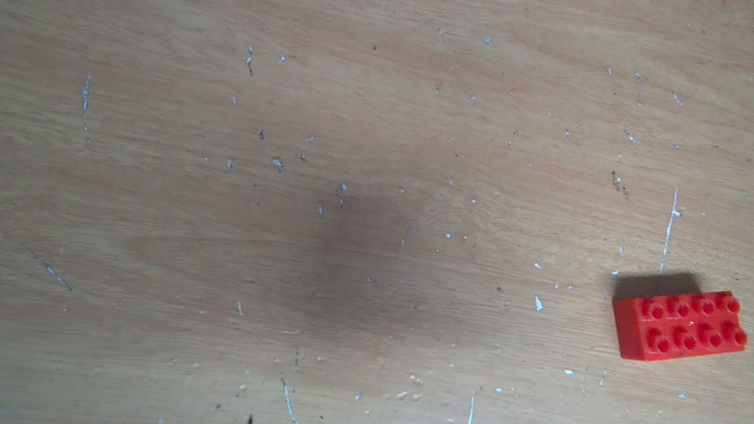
object length the long red studded plastic brick located at <670, 327> ... 6.7 cm
the long red studded plastic brick located at <670, 327> depth (from camera) ... 20.0 cm
